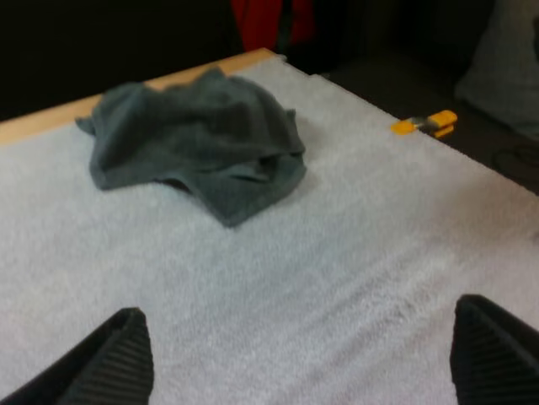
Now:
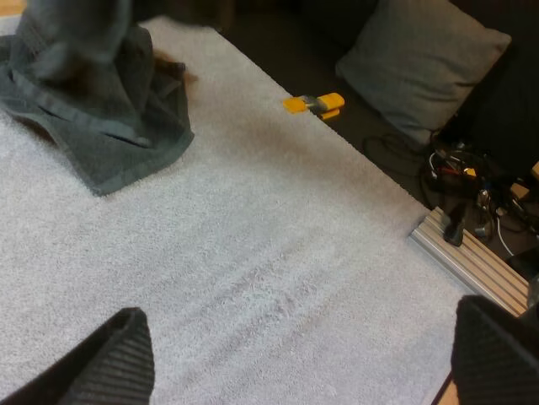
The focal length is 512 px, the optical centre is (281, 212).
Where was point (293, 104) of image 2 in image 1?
[401, 127]
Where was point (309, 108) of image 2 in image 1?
[418, 128]
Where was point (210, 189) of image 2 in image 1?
[324, 212]
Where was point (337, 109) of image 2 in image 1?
[450, 125]
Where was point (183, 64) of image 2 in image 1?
[293, 110]
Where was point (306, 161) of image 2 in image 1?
[419, 177]
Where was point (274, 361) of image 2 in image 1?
[397, 362]
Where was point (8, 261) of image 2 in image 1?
[161, 285]
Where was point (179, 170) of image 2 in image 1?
[295, 200]
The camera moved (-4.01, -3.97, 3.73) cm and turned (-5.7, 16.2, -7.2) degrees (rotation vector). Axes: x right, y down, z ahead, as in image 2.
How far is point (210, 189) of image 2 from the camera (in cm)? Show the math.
Match in image 1: (324, 212)
Lens distortion: small
Corrected for the turn = (324, 212) rotated by (5.7, -16.2, 7.2) degrees = (181, 157)
Parallax in y = 157 − 189 = -32 px
Pixels from centre = 157 − 212 = -55 px
Depth = (focal length × move down − pixels from centre × move ahead) ÷ parallax = (512 × (-3.97) − (-55) × 3.73) ÷ (-32) = (-2032.64 − (-205.15)) ÷ (-32) = -1827.49 ÷ (-32) = 57.1 cm
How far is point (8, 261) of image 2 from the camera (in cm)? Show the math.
Match in image 1: (161, 285)
Lens distortion: small
Corrected for the turn = (161, 285) rotated by (5.7, -16.2, 7.2) degrees = (-12, 212)
Parallax in y = 212 − 261 = -49 px
Pixels from centre = 212 − 212 = 0 px
Depth = (focal length × move down − pixels from centre × move ahead) ÷ parallax = (512 × (-3.97) − 0 × 3.73) ÷ (-49) = (-2032.64 − 0) ÷ (-49) = -2032.64 ÷ (-49) = 41.5 cm
